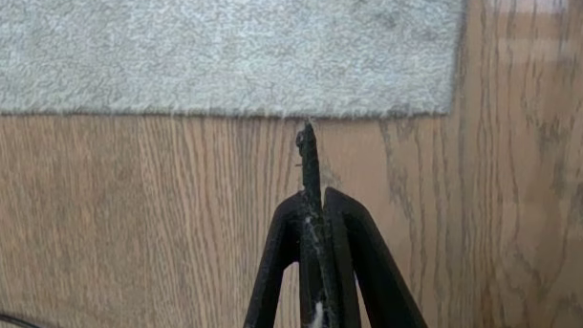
(1) how far between pixel (172, 55) and pixel (381, 0)
Give it in inches.
Solution: 5.7 in
(2) what's the real distance pixel (421, 68) to pixel (45, 268)
Give it in inches.
Solution: 13.1 in
(3) What's the range from the camera to pixel (45, 268) (inches)?
Solution: 19.6 in
(4) How far into the scene is pixel (556, 79), counting from the camera (inches)?
Solution: 18.2 in
(5) i need the depth for pixel (381, 0)
Give it in inches.
Solution: 16.6 in
(6) Please verify whether the lens is less than 40 in from pixel (172, 55). (yes/no)
Solution: Yes
